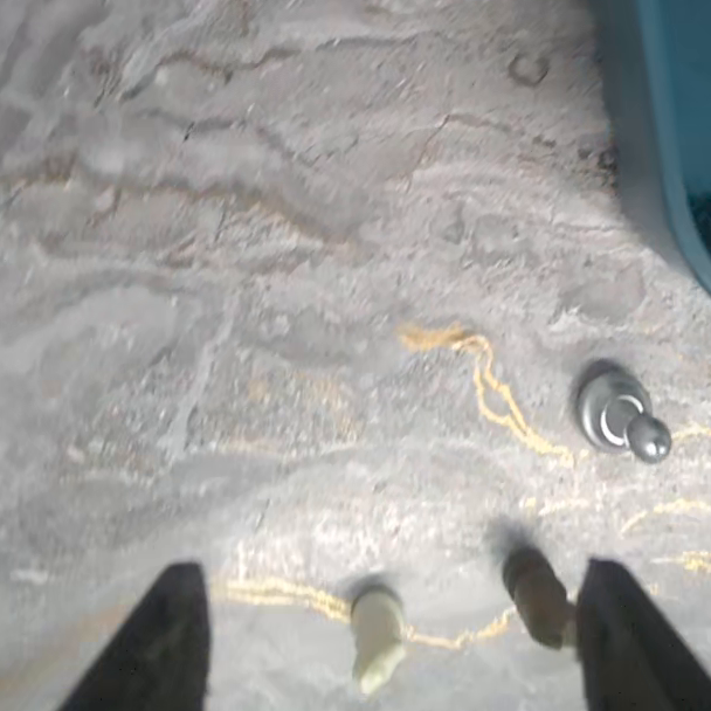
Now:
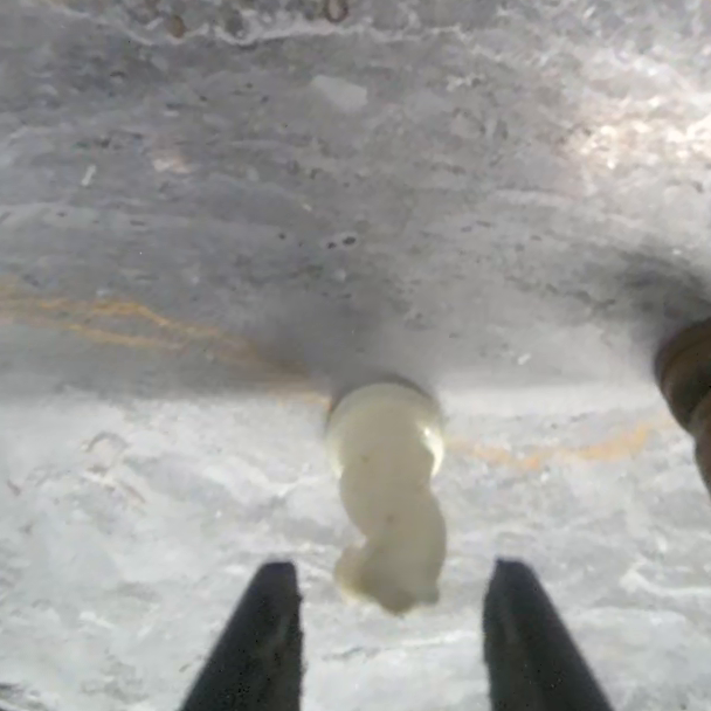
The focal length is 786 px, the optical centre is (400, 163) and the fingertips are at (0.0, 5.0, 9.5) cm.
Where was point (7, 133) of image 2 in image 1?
[227, 505]
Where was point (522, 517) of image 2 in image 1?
[460, 680]
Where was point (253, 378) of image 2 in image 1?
[326, 613]
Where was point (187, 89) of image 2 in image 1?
[298, 476]
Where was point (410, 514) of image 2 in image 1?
[386, 644]
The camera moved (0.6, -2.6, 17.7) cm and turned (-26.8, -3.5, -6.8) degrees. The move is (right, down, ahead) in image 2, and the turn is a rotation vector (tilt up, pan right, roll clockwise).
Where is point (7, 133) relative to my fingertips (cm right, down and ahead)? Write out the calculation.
Match in image 1: (227, 505)
Lens distortion: small
Corrected for the turn = (227, 505) rotated by (26.8, 3.5, 6.8) degrees = (274, 99)
Disparity in x = 274 - 7 = 267 px
Pixels from centre = 274 - 400 = -126 px
Depth = (focal length * move right - pixels from centre * move ahead) / disparity = (786 * 0.6 - (-126) * 17.7) / 267 = (471.6 - (-2230.2)) / 267 = 2701.8 / 267 = 10.1 cm
Right of the camera = (x - centre x) * depth / focal length = (7 - 400) * 10.1 / 786 = -5.0 cm
Down from the camera = (y - centre y) * depth / focal length = (133 - 163) * 10.1 / 786 = -0.4 cm
From the fingertips = (right, down, depth) - fingertips = (-5.0, -0.4, 10.1) - (0.0, 5.0, 9.5) = (-5.0, -5.4, 0.6) cm
Between the fingers? no
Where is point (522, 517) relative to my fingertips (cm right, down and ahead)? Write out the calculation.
Match in image 1: (460, 680)
Lens distortion: small, but non-square pixels can throw off triangulation
Depth: about 12.9 cm
Right of the camera: about 2.0 cm
Down from the camera: about 5.5 cm
From the fingertips = (right, down, depth) - fingertips = (2.0, 5.5, 12.9) - (0.0, 5.0, 9.5) = (2.0, 0.5, 3.4) cm
Between the fingers? no
